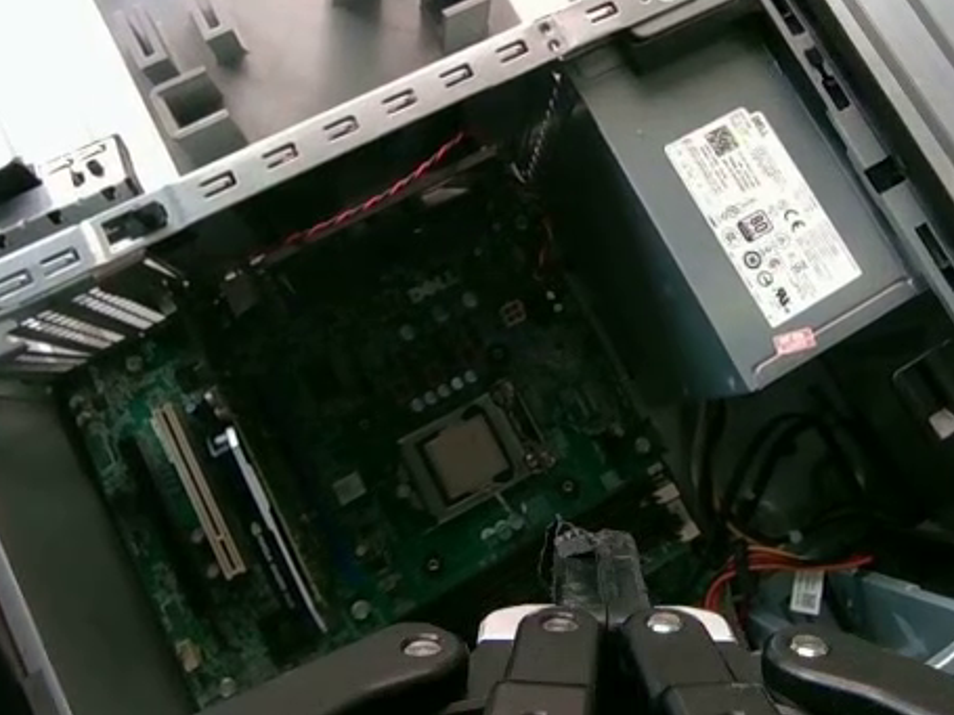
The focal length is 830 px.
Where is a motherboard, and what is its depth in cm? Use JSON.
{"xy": [349, 447], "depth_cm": 40.6}
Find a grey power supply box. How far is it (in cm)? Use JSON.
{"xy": [741, 248], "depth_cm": 30.6}
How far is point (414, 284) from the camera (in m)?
0.43
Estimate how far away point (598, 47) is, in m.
0.32
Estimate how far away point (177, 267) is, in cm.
34.3
